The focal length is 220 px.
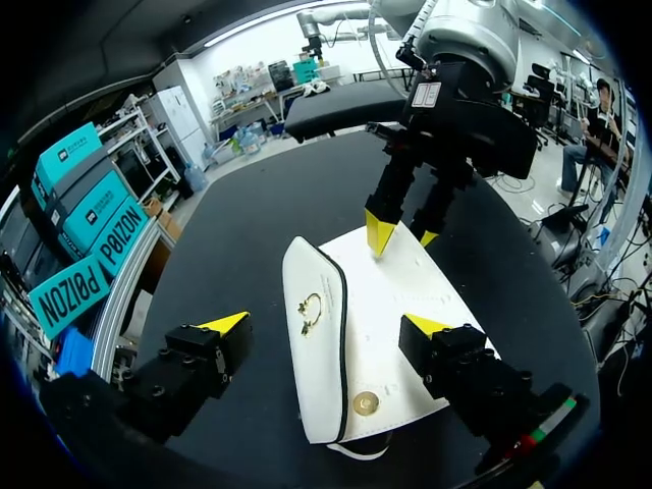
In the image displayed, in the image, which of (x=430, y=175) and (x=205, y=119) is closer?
(x=430, y=175)

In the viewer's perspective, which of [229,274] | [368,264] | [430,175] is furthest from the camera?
[430,175]

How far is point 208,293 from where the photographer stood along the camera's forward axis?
1.008 ft

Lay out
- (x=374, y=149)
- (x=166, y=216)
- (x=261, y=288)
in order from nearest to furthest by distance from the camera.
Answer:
1. (x=261, y=288)
2. (x=374, y=149)
3. (x=166, y=216)

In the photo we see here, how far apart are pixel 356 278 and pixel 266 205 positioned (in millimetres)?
306

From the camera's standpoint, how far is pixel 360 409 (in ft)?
0.352

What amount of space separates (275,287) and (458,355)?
0.251 m

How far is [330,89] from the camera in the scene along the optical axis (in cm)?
158.2

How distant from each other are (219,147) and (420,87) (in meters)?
4.436

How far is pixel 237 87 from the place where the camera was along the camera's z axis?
12.141 ft

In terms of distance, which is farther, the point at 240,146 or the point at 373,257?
the point at 240,146

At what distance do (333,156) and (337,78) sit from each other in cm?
430.9

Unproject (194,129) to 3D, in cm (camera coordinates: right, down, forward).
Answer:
(-270.3, -231.8, 338.2)

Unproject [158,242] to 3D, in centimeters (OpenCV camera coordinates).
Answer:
(-77.8, 0.1, 78.4)

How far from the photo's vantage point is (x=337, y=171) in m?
0.450

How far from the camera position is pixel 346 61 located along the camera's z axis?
329.7 centimetres

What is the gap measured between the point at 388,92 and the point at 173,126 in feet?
12.318

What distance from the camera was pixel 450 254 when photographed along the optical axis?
240 millimetres

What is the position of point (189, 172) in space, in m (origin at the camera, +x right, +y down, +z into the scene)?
(-2.204, -1.138, 2.875)

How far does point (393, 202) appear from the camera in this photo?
0.175m

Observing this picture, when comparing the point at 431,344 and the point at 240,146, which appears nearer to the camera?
the point at 431,344

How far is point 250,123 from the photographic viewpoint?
402.4cm

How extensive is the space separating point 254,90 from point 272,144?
1.841 metres
